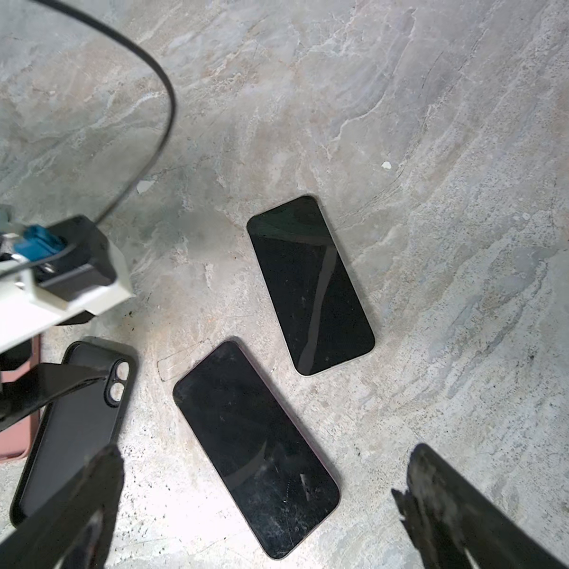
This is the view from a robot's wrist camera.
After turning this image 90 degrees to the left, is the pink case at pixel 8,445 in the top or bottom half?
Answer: bottom
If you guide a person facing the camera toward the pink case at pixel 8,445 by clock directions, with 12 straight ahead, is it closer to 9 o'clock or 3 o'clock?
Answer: 3 o'clock
